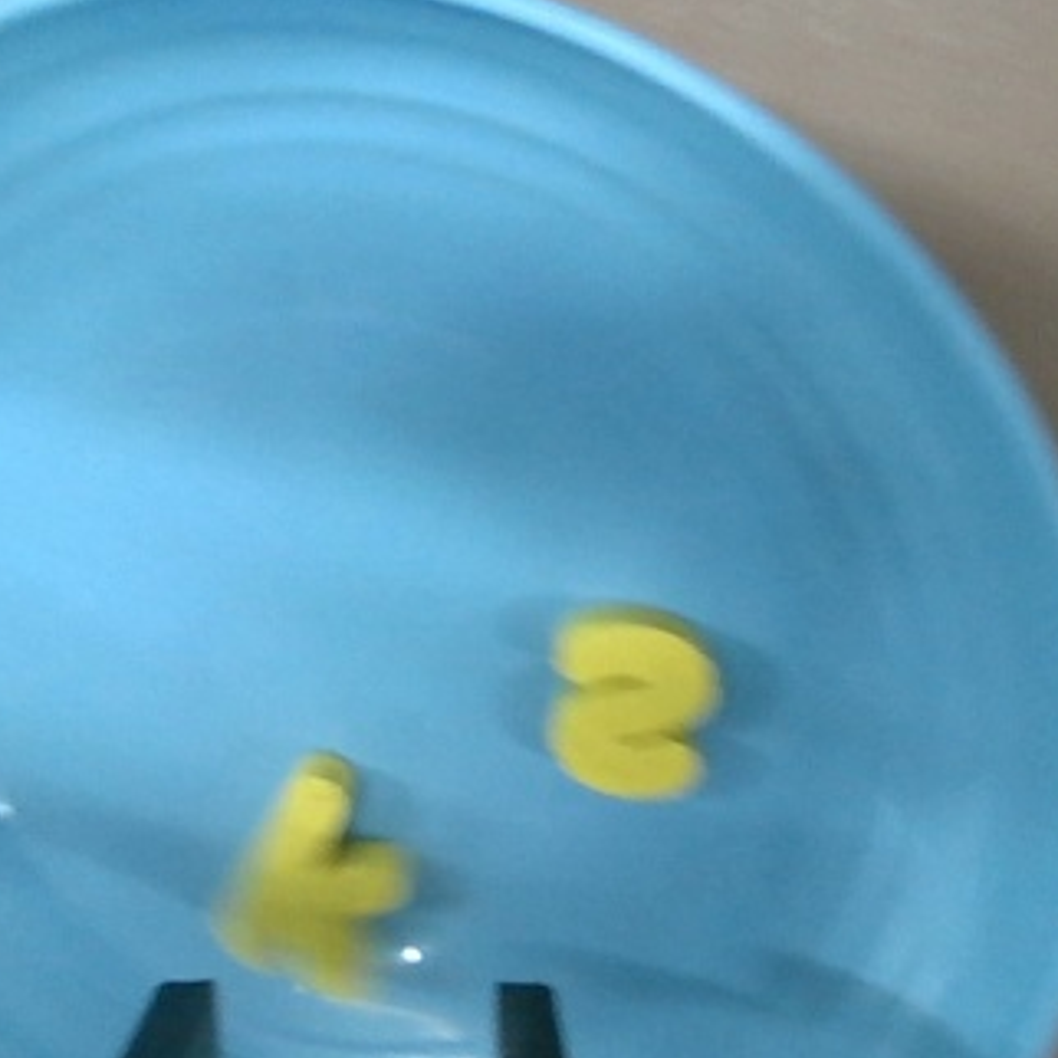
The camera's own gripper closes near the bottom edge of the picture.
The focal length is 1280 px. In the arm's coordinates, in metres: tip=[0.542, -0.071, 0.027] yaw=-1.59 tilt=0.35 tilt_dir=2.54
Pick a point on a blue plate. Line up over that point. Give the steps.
Blue plate: at (162, 395)
Where the gripper would land: (392, 936)
Error right in the picture ~ -0.028 m
Error up in the picture ~ 0.079 m
Picture right, in the arm's axes = (cos(yaw), sin(yaw)) = (cos(-1.59), sin(-1.59)) = (-0.019, -1.000)
Picture up, in the arm's axes = (-sin(yaw), cos(yaw)) = (1.000, -0.019)
Move = error right * picture right + error up * picture up = -0.028 * (-0.019, -1.000) + 0.079 * (1.000, -0.019) = (0.080, 0.026) m
Goal = tip + move = (0.542, -0.071) + (0.080, 0.026) = (0.622, -0.045) m
Distance to move = sqrt(0.080**2 + 0.026**2) = 0.084 m
Already lined up (within 0.02 m)? 0.084 >= 0.02, so no
